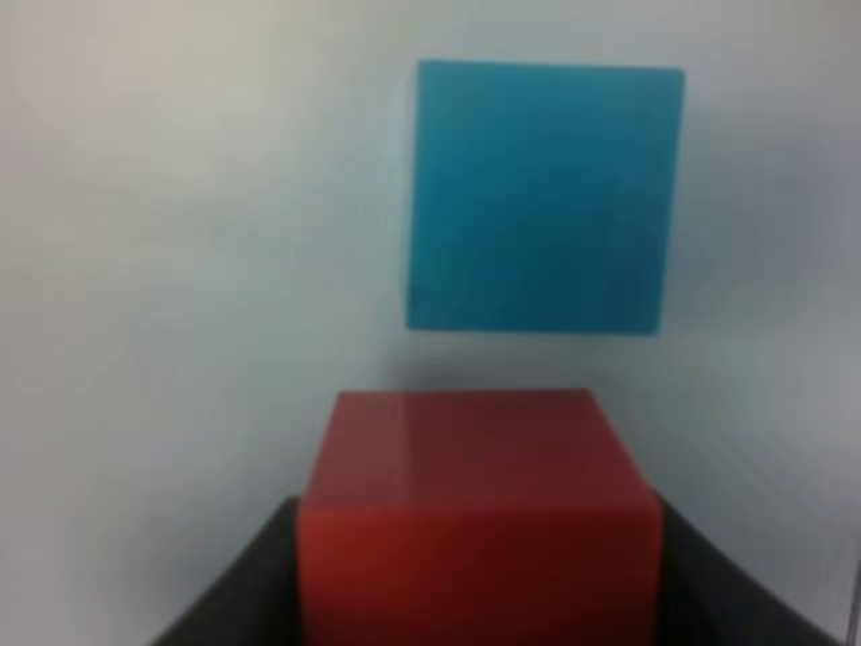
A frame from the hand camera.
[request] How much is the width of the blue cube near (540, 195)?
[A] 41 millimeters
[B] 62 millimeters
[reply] A
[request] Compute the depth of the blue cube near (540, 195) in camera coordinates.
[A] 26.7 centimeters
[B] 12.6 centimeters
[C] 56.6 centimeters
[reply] B
